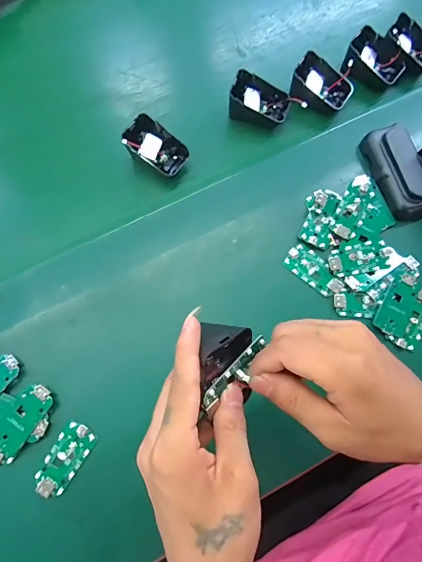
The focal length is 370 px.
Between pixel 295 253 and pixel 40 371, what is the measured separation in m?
0.281

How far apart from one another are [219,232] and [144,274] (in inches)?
3.61

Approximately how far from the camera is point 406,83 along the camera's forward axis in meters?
0.479

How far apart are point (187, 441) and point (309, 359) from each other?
0.083 m

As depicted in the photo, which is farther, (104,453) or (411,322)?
(411,322)

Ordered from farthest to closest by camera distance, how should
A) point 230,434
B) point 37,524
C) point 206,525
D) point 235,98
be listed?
point 235,98, point 37,524, point 230,434, point 206,525

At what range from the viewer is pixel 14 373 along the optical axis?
1.127 ft

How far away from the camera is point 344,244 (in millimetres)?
388

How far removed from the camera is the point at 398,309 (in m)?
0.368

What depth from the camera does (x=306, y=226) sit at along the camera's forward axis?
394 mm

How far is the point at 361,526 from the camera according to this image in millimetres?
375

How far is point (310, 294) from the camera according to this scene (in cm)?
37.9

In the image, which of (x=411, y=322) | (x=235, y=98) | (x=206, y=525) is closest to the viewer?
(x=206, y=525)

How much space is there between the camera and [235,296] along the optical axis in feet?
1.231

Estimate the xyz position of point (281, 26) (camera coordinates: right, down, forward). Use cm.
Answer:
(9.3, -34.0, 49.9)

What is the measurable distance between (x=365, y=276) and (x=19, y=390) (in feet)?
1.172

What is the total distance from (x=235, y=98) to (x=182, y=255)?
18.9 cm

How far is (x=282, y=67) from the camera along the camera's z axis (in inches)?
19.14

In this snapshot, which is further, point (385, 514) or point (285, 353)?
point (385, 514)

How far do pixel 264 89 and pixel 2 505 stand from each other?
50.5 cm

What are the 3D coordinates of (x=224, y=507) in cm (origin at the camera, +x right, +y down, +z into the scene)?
(0.7, 12.5, 20.0)

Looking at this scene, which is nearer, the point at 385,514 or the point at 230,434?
the point at 230,434

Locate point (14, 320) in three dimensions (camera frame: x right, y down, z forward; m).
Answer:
(-0.196, 0.040, 0.364)
